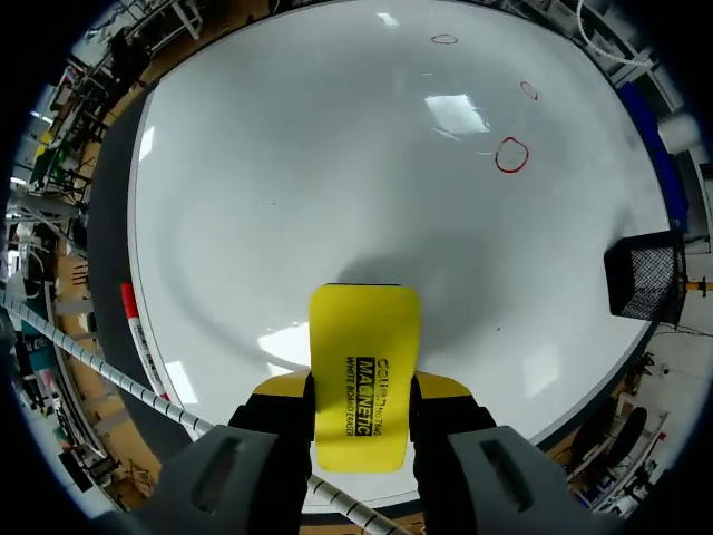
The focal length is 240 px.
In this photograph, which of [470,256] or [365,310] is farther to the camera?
[470,256]

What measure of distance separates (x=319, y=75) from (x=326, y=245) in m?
0.156

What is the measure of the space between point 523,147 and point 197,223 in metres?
0.274

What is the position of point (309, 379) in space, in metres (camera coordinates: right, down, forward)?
(-0.022, 0.044, 0.089)

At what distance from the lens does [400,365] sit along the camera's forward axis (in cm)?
9.0

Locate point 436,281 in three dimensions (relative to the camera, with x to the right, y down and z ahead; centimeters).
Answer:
(4.7, 0.5, 14.5)

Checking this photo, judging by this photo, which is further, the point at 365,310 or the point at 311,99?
the point at 311,99

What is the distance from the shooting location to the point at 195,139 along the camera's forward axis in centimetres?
14.9

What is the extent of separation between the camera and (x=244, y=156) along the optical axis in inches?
5.83

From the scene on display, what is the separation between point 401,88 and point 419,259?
14.2 centimetres

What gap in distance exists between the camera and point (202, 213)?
0.485 feet

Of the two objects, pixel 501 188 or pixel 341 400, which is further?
pixel 501 188

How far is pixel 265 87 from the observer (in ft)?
0.489

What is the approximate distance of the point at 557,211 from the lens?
0.143 m

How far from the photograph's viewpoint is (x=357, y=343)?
9.0cm

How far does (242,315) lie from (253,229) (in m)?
0.060

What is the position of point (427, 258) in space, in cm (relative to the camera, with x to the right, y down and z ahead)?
(4.1, -0.9, 14.5)

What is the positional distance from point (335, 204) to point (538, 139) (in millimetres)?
196

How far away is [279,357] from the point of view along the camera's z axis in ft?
0.477

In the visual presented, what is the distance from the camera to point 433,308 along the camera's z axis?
0.144m
